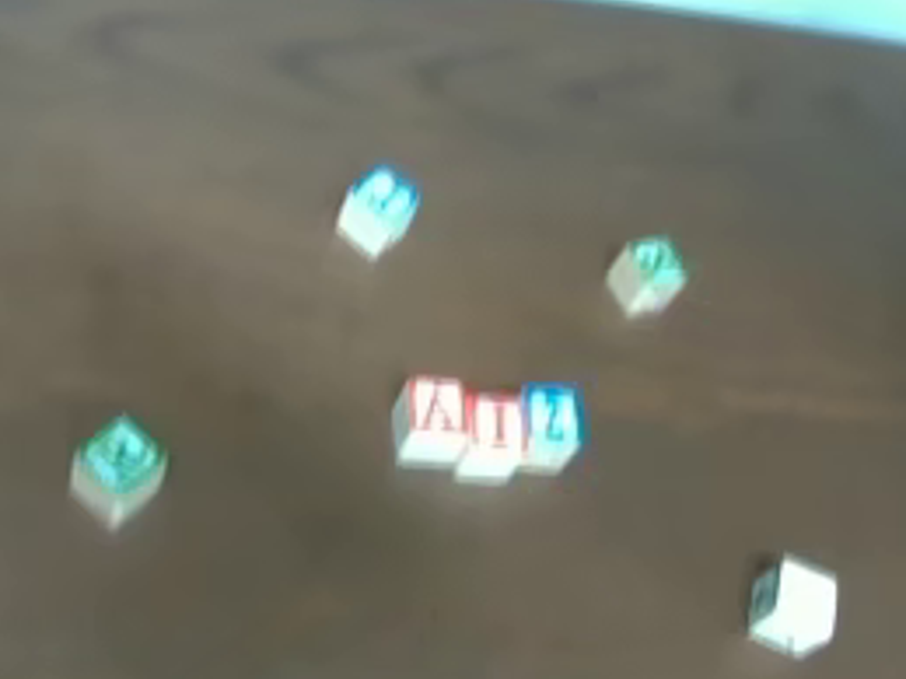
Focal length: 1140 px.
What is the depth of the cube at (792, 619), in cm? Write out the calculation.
Physical size: about 5.0 cm
Opposite edges: (792, 558), (792, 656)
Size in the image = 656 - 558 = 98 px
Distance = focal length * physical size / size in the image = 1140 * 5.0 / 98 = 58.2 cm
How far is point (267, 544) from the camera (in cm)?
52.8
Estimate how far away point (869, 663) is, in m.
0.58
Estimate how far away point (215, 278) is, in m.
0.60
